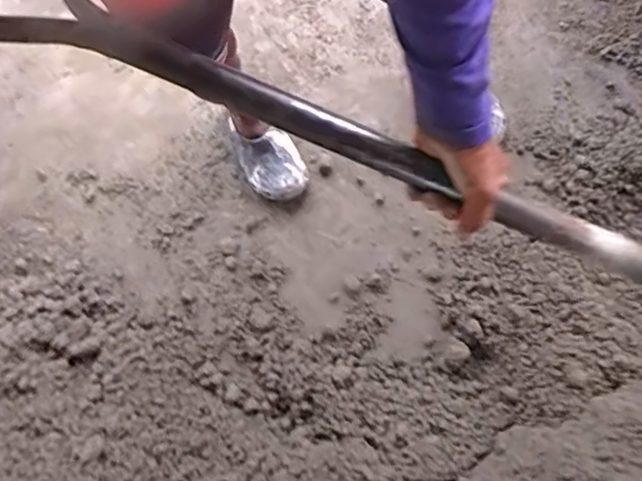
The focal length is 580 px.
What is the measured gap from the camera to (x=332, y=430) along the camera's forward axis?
3.581ft

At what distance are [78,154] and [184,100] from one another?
0.246 m

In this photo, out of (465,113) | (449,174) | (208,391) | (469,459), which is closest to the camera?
(465,113)

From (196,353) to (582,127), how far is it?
0.906 metres

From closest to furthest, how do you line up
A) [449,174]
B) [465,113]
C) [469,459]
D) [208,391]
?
[465,113] → [449,174] → [469,459] → [208,391]

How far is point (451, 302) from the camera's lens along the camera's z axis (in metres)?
1.148

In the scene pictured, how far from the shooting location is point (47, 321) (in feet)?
3.888

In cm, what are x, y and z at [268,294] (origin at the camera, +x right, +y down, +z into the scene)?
(-9.6, 9.8, 118.5)

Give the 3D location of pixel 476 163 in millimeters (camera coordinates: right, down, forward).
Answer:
(133, -66, 471)

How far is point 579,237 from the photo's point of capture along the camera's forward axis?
51.6cm

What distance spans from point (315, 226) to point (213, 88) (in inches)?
27.96

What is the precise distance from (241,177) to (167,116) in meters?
0.207

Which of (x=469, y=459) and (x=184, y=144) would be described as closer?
(x=469, y=459)

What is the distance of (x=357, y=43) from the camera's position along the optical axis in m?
1.205

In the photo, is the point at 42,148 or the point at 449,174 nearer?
the point at 449,174

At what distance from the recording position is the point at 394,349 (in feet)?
3.754

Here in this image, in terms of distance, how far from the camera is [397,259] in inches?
46.16

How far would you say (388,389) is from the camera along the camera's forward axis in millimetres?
1121

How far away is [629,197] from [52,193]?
1.184 meters

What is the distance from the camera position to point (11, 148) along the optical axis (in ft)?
4.178

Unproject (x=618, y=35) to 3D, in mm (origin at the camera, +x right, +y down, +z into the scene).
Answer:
(661, -452, 1154)

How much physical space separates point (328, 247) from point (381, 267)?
0.380 ft
